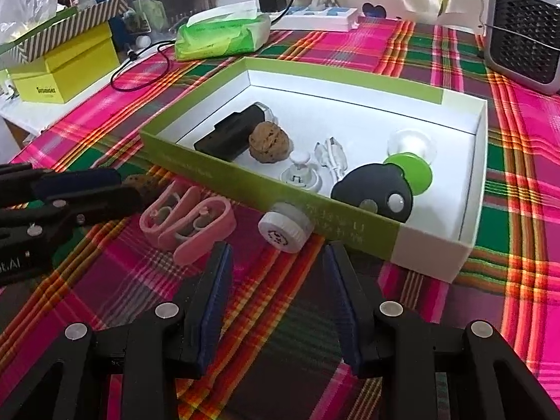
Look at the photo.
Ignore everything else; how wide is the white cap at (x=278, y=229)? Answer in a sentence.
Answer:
It's about 26 millimeters across.
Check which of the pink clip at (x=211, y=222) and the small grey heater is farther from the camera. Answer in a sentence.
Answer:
I think the small grey heater.
